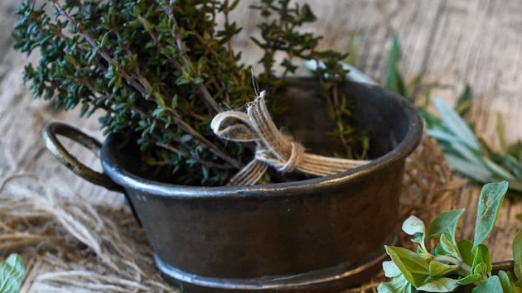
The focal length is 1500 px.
The z-distance from the camera to the oval metal pot at column 270, row 212 is 57 cm.
